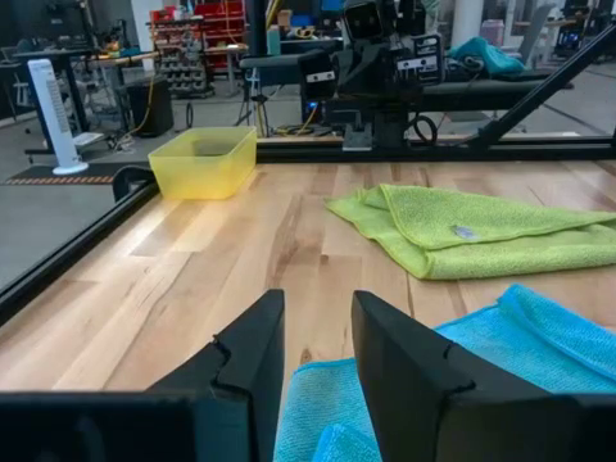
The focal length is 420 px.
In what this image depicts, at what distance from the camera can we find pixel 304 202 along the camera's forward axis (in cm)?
44.9

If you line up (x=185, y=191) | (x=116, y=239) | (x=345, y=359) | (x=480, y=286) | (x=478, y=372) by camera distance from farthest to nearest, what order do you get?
1. (x=185, y=191)
2. (x=116, y=239)
3. (x=480, y=286)
4. (x=345, y=359)
5. (x=478, y=372)

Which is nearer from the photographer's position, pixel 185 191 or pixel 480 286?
pixel 480 286

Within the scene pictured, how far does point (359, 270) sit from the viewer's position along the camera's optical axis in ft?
1.110

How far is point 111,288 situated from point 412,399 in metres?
0.310

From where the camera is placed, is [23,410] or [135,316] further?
[135,316]

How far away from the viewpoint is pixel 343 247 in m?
0.370

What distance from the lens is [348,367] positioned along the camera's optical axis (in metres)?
0.251

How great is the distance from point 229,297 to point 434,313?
0.150m

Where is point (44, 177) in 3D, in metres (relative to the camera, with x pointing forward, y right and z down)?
(2.497, -1.659, -0.335)

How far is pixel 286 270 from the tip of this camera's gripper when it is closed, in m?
0.233

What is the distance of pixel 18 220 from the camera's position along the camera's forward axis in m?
2.060

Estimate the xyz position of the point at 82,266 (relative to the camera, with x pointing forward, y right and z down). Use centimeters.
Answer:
(35.0, -19.7, 3.1)

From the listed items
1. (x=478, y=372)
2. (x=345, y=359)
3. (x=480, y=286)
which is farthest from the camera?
(x=480, y=286)

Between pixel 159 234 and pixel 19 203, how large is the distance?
234.1 cm

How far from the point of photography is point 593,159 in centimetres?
56.1

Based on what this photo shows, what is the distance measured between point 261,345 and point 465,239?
0.336 m

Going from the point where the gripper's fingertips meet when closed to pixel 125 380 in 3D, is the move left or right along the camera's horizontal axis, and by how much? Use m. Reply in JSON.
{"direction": "left", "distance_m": 0.114}

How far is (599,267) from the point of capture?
1.093ft

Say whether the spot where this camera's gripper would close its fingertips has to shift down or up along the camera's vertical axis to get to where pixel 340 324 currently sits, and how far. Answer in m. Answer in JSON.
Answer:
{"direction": "down", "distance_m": 0.044}

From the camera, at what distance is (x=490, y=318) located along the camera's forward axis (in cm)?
28.9

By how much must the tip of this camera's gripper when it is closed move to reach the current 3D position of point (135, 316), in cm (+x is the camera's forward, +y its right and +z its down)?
(18.5, -12.9, 4.2)

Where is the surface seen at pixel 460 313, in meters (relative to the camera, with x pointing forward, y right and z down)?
(0.295, 0.105, 0.058)

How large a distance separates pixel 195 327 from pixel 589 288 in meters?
0.283

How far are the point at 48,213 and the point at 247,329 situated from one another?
2.442m

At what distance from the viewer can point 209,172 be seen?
0.461m

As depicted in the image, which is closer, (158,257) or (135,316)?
(135,316)
